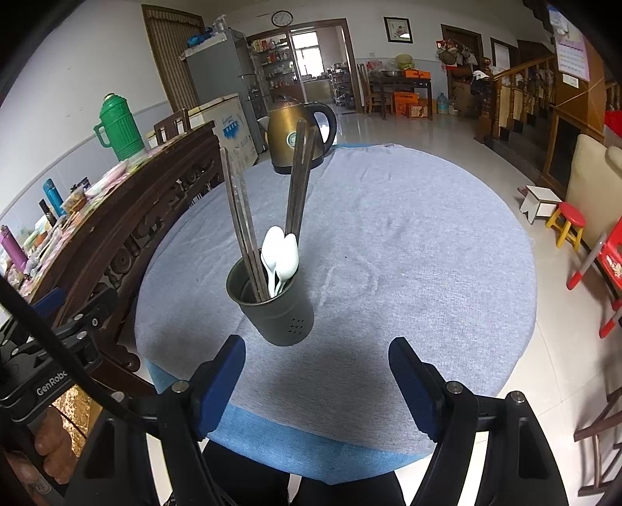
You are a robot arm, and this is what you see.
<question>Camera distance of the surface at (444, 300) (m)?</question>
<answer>0.272</answer>
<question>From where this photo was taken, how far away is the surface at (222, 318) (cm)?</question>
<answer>31.6</answer>
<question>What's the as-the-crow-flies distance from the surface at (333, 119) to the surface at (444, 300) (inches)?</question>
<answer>22.2</answer>
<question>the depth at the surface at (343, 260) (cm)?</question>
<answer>34.9</answer>
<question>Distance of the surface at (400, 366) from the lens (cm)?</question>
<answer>9.7</answer>
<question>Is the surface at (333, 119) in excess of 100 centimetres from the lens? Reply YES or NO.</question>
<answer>NO</answer>
